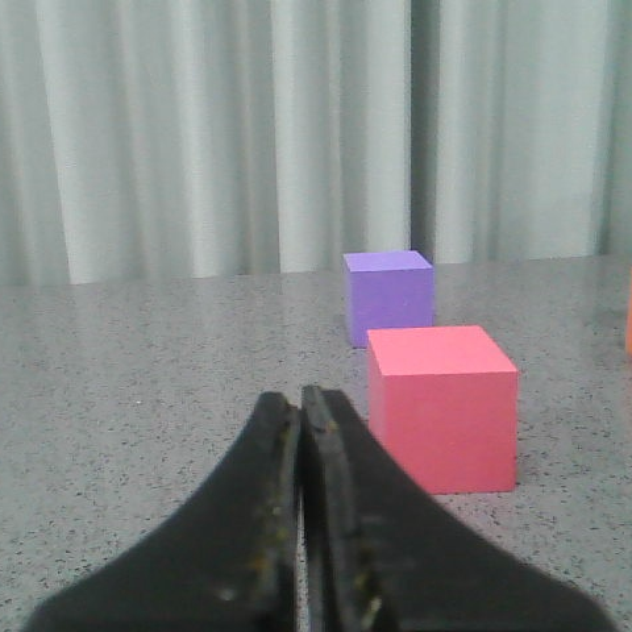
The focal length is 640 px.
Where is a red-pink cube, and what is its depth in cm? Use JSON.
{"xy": [443, 382], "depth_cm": 28.7}
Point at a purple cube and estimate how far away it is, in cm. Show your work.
Position in the image: (390, 286)
Edges: (346, 300), (433, 295)
Size in pixels = √((433 − 346)² + (300 − 295)²) = 87 px
Actual size ≈ 6.4 cm
Depth = focal length × actual size ÷ size in pixels = 640 × 6.4 ÷ 87 = 47.1 cm
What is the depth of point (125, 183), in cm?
71.8
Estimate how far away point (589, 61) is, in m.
0.680
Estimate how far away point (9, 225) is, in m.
0.728
